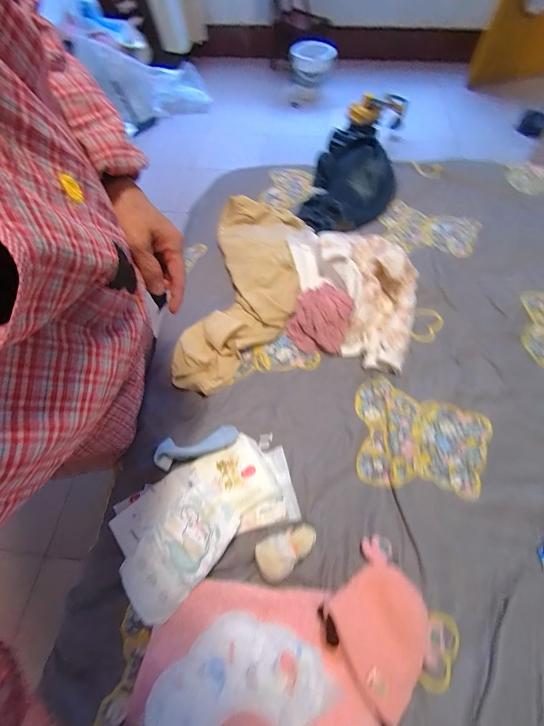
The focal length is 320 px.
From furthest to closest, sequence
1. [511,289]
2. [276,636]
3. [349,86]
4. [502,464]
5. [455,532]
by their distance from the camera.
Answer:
[349,86] > [511,289] > [502,464] > [455,532] > [276,636]

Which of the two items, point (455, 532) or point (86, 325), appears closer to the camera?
point (86, 325)

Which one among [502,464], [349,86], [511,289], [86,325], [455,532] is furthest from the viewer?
[349,86]

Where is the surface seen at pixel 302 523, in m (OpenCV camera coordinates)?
(0.051, 0.270, 0.534)

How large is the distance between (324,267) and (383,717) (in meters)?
0.78

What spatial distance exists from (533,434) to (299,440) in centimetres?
45.0

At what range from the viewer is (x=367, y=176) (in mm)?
901

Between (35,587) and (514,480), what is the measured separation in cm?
114.9

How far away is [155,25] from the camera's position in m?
1.96

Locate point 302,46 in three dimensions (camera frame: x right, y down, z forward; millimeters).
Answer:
(183, -1874, 1875)

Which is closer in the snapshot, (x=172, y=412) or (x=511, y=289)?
(x=172, y=412)

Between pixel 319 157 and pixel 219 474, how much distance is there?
0.98 m

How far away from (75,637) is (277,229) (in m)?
0.92

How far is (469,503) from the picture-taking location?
553 mm

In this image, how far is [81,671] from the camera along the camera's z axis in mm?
479

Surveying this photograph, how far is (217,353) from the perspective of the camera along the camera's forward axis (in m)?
0.70

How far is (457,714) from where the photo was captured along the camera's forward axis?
16.92 inches

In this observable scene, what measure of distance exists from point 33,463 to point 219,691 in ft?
1.39

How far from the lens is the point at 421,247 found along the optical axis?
0.82 meters

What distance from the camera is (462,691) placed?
1.466ft

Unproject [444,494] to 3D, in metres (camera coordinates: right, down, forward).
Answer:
(0.309, 0.234, 0.565)

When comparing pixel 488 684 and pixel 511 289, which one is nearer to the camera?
pixel 488 684

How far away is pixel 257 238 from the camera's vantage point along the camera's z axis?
82.2 cm
